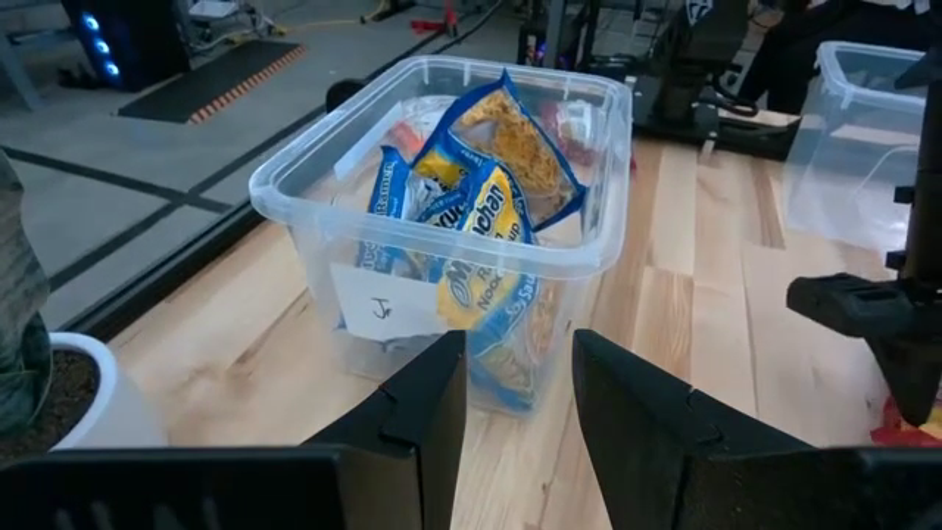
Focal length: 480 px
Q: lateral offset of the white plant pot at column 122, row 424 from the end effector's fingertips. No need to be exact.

Left 19 centimetres.

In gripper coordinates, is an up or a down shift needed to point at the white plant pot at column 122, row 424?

Down.

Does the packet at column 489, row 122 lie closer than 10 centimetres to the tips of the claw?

No.

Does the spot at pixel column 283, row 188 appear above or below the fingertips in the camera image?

Above.

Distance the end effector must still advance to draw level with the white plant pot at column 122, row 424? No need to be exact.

10 centimetres.

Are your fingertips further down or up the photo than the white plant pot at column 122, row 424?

Up.

